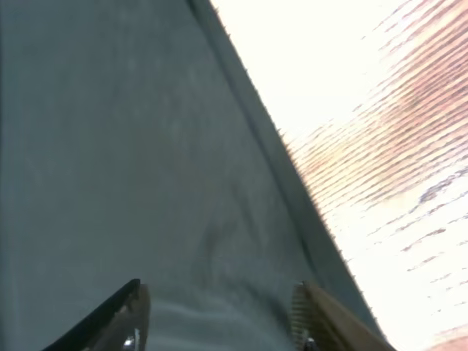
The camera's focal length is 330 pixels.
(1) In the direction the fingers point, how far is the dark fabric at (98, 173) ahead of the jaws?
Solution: About 122mm
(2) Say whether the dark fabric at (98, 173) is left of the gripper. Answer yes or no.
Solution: Yes
